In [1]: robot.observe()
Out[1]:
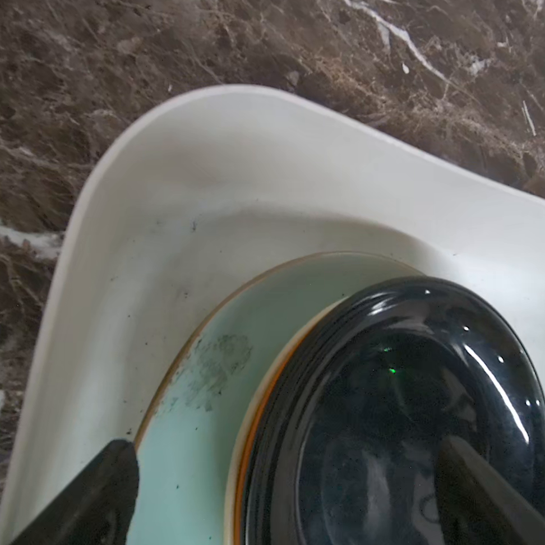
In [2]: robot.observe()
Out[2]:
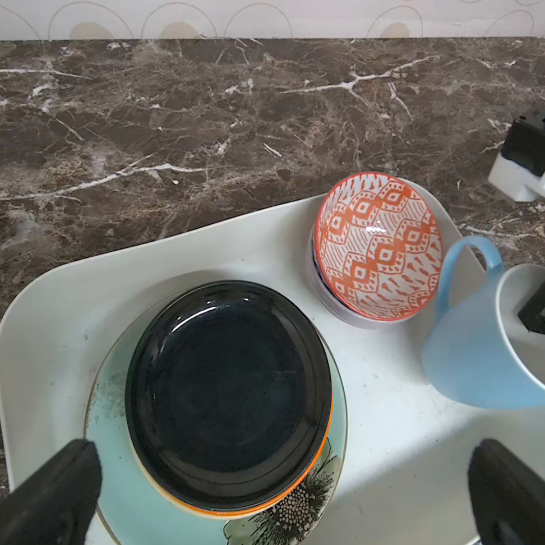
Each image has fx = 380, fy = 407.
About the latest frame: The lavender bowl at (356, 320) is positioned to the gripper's right.
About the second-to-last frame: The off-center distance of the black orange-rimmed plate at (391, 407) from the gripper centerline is 4.5 cm right.
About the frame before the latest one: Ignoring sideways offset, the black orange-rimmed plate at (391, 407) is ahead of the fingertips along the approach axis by 5.0 cm.
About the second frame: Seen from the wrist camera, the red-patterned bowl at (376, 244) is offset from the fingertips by 8.9 cm right.
